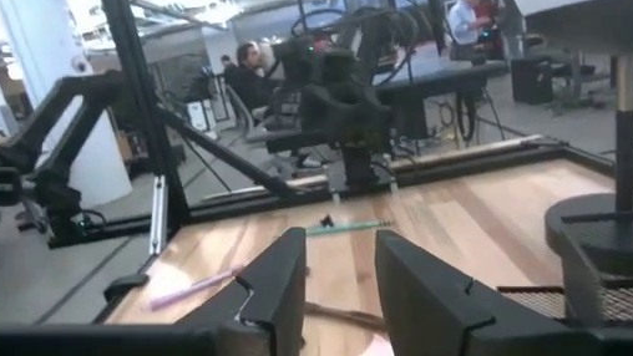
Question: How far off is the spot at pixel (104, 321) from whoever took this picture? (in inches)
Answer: ~19.5 in

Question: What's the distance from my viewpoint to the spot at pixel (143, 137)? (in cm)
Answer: ~72.8 cm

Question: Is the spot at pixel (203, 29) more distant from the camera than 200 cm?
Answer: yep

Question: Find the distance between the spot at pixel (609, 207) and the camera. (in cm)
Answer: ~47.7 cm

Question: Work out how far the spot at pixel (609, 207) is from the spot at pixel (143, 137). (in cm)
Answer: ~71.3 cm

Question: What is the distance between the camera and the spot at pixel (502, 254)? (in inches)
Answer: ~18.8 in

